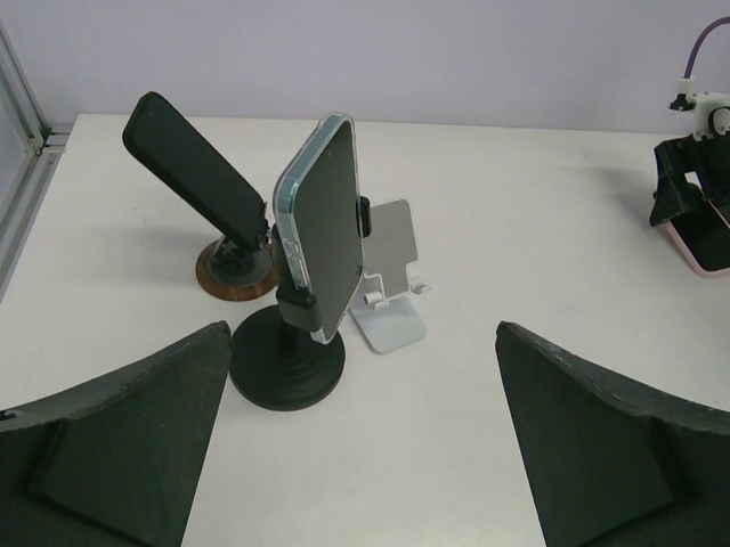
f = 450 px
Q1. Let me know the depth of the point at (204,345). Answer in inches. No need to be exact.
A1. 5 inches

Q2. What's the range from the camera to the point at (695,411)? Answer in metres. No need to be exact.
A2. 0.07 metres

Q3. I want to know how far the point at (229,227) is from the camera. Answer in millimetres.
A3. 405 millimetres

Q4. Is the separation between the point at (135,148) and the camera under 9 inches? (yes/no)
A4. no

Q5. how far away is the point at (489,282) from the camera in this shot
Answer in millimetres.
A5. 542 millimetres

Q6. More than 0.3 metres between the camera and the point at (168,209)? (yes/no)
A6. yes

